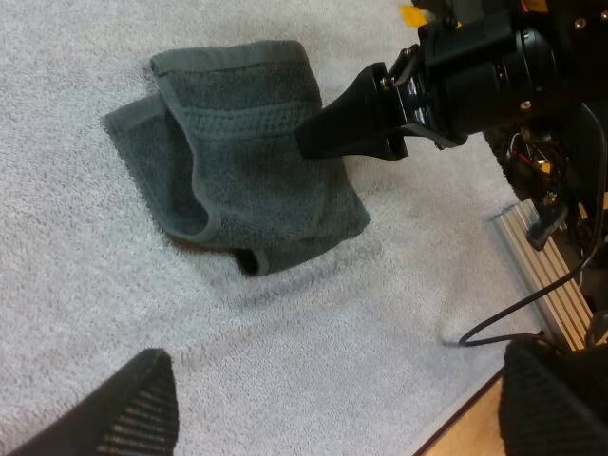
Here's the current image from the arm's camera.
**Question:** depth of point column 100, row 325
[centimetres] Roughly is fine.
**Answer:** Around 33 centimetres.

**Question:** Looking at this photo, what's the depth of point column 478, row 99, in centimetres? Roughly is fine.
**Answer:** Around 31 centimetres.

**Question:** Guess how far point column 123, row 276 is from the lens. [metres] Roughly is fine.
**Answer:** Around 0.35 metres.

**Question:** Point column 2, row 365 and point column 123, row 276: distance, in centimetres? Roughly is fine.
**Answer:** Around 8 centimetres.

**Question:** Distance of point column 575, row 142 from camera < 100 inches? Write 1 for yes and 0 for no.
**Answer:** 1

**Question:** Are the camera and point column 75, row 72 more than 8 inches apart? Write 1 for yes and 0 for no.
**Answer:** 1

